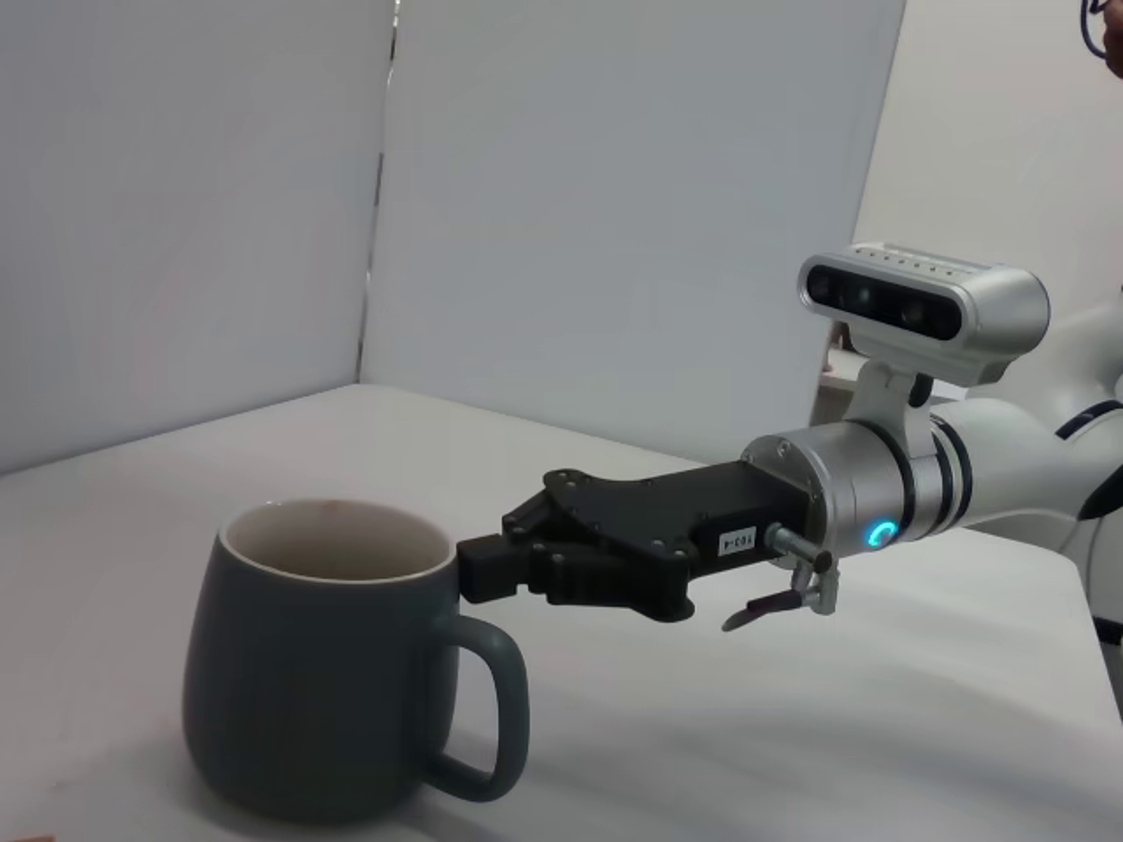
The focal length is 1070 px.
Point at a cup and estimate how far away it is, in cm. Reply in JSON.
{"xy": [329, 635], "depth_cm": 33.5}
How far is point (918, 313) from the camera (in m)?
0.395
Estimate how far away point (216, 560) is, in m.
0.351
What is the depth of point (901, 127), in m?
2.073
